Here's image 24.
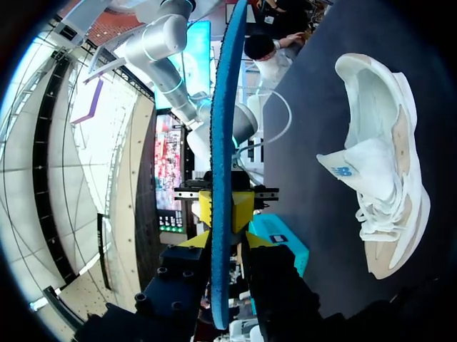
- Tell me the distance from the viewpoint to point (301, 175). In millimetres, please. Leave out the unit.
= 456
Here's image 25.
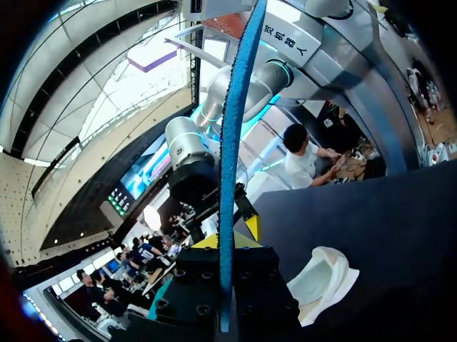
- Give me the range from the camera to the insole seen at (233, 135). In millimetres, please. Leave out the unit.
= 59
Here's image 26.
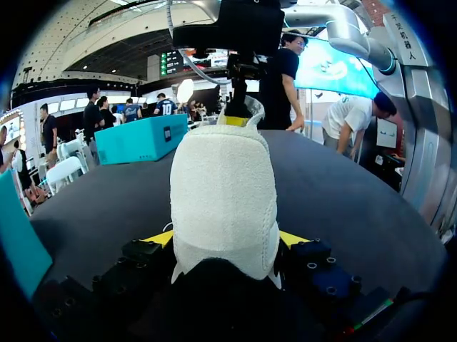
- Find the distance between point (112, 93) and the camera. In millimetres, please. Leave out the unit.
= 4678
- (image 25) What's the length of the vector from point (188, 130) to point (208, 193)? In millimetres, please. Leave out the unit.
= 180
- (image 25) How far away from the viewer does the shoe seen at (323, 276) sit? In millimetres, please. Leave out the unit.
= 185
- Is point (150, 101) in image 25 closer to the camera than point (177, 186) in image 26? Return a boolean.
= false
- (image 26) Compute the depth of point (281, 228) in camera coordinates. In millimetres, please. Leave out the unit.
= 165
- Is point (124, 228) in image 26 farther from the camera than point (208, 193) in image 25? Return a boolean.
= false
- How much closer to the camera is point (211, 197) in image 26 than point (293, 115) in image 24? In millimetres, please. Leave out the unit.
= 428
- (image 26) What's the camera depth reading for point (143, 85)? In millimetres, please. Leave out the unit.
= 5650
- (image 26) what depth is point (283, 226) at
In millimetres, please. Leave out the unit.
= 169
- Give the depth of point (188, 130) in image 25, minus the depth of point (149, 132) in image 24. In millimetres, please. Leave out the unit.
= -5349
